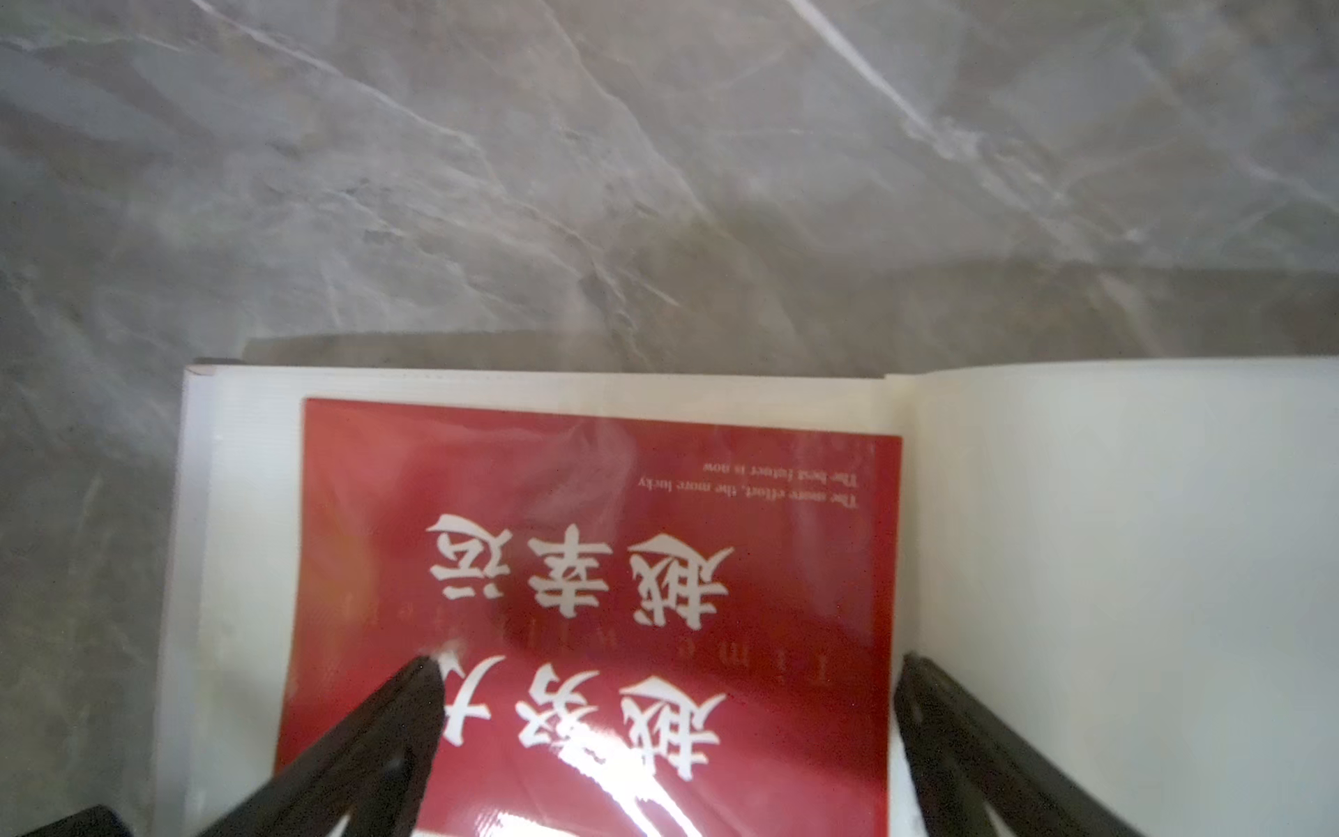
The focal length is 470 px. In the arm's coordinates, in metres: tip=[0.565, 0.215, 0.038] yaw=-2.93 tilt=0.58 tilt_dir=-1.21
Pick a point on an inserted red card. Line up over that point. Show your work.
Inserted red card: pixel (639, 579)
Spot straight below the gripper: (673, 665)
Offset right in the image ≈ -0.008 m
Offset up in the image ≈ 0.016 m
Image right, in the arm's axes = (cos(yaw), sin(yaw)) = (cos(-2.93), sin(-2.93)) = (-0.978, -0.210)
Image up, in the arm's axes = (-sin(yaw), cos(yaw)) = (0.210, -0.978)
Move = offset right × image right + offset up × image up = -0.008 × (-0.978, -0.210) + 0.016 × (0.210, -0.978) = (0.011, -0.014) m
Target = tip + move = (0.565, 0.215) + (0.011, -0.014) = (0.576, 0.201) m
Distance to move = √(0.011² + (-0.014)²) = 0.018 m
Already lined up (within 0.02 m)? 0.018 < 0.02, so yes
